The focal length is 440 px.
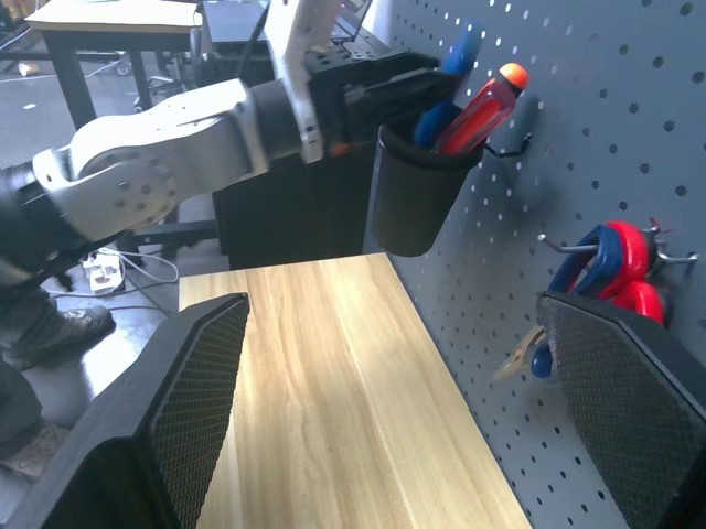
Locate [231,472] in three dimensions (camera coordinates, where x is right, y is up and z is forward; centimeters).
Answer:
(-10.2, -18.2, 37.7)

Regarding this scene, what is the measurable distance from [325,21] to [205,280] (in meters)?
0.40

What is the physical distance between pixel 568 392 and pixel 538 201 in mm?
236

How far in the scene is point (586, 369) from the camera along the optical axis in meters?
0.09

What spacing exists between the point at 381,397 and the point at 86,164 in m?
0.33

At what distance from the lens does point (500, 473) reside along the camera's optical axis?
38.9 cm

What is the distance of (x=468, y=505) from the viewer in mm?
367

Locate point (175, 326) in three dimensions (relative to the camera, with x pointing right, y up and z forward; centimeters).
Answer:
(-3.1, -1.1, 7.9)

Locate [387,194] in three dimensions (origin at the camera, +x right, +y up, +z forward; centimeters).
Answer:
(3.0, 5.3, 33.4)

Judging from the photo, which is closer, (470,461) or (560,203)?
(560,203)

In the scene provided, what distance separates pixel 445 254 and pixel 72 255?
32.8 cm

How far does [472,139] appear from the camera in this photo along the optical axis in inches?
11.16

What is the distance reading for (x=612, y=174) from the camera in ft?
0.79

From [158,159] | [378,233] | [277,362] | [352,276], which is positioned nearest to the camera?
[158,159]

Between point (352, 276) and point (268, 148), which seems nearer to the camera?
point (268, 148)

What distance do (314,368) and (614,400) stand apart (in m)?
0.41

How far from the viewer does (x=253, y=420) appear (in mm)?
415

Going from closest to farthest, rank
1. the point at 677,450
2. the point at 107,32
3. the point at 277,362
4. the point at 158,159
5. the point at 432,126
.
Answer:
the point at 677,450 < the point at 158,159 < the point at 432,126 < the point at 277,362 < the point at 107,32

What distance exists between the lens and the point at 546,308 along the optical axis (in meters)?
0.10

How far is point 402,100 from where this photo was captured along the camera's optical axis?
0.890 ft

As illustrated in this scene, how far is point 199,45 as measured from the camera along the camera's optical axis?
2.512 ft

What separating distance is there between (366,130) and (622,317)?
0.23 m
